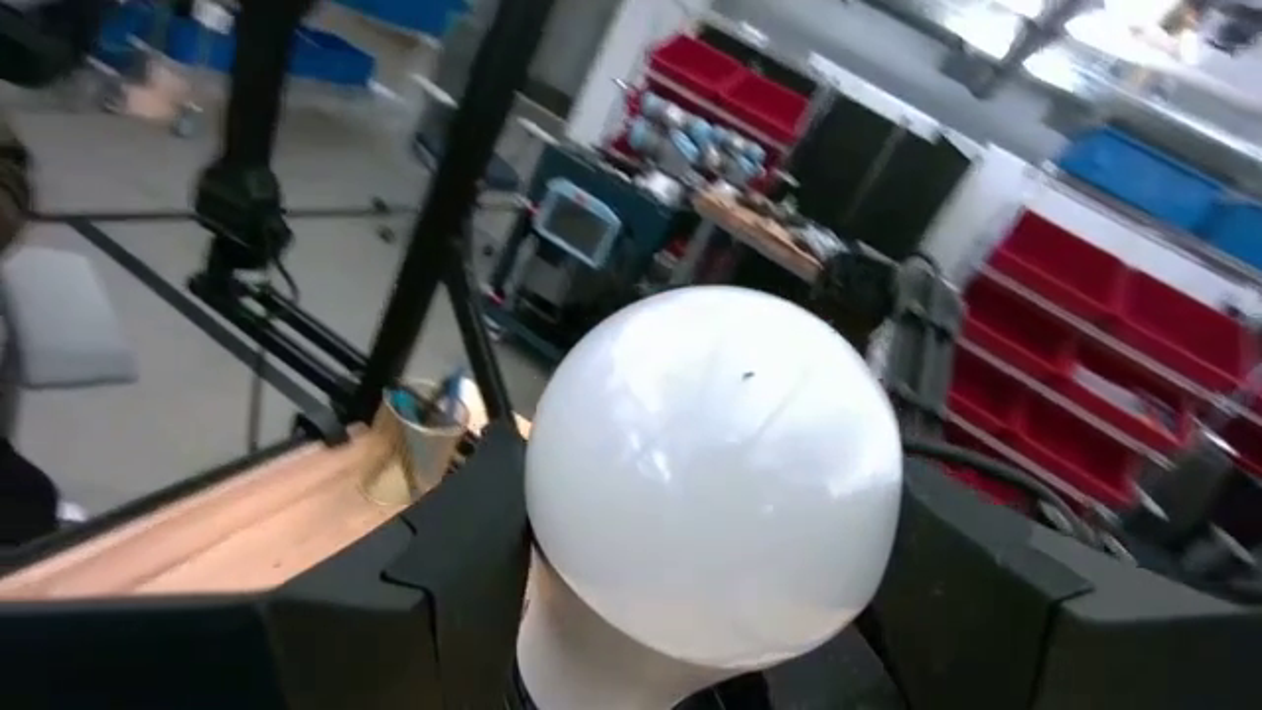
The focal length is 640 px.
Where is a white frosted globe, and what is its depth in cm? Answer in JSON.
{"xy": [716, 450], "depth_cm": 8.3}
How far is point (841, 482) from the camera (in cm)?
8.5
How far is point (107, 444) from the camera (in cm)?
144.0
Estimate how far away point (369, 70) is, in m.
3.67
